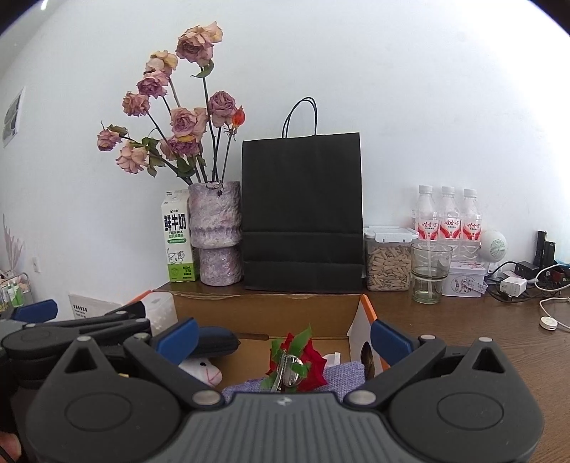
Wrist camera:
Find the depth of the point at (410, 326). Report lengths in centimetres.
=> 38.9 centimetres
Find the depth of the point at (109, 188). Report lengths in centimetres.
=> 75.8 centimetres
Find the depth of the point at (470, 330). Report lengths in centimetres.
=> 34.6 centimetres
Find the depth of the point at (138, 243). Report lengths in centimetres.
=> 77.9 centimetres
Find the depth of the point at (105, 173). Report lengths in centimetres.
=> 74.8 centimetres
Find the depth of the point at (494, 224). Report lengths in centimetres.
=> 53.8 centimetres
Let me check the distance from the point at (212, 369) to the point at (105, 173). Report lengths in centimetres.
=> 85.5 centimetres
distance from camera to the point at (212, 369) (centimetres)?
=> 25.5 centimetres
